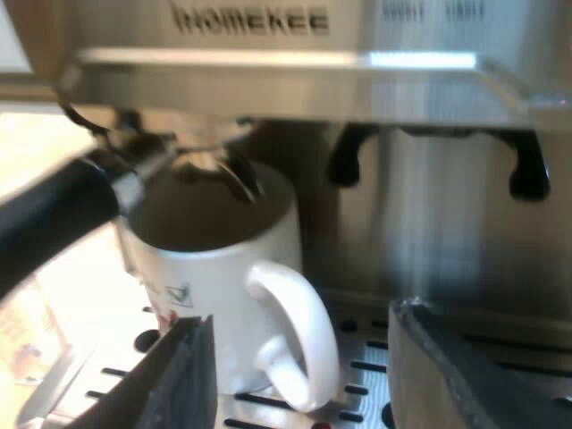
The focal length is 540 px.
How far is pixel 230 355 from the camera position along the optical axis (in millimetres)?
265

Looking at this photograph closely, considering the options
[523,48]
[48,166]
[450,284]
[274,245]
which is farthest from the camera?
[48,166]

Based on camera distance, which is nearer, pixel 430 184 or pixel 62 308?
pixel 430 184

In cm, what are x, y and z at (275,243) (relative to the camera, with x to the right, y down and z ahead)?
(-0.8, 0.9, 24.3)

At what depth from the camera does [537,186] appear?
19.6 centimetres

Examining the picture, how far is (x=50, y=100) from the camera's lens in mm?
169

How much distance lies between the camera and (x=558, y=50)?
120 millimetres

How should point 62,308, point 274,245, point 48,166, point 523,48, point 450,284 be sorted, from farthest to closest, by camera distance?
point 48,166 → point 62,308 → point 450,284 → point 274,245 → point 523,48

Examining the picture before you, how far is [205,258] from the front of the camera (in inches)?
9.05

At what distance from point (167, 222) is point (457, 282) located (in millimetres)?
162

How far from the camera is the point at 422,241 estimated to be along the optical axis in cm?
29.7

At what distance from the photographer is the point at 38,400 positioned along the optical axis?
0.935 feet

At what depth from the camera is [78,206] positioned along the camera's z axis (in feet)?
0.603

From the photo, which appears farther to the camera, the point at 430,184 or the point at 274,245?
the point at 430,184

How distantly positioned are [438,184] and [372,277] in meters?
0.075

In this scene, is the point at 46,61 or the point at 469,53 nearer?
the point at 469,53

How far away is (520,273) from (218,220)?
0.161 m

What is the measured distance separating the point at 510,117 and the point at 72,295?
0.357 m

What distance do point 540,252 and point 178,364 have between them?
0.234m

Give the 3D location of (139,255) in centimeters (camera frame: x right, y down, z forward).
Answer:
(-6.8, 1.4, 24.2)

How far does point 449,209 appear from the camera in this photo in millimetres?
279

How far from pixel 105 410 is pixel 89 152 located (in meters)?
0.141

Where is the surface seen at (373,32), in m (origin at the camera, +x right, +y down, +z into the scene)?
(0.019, -0.045, 0.129)
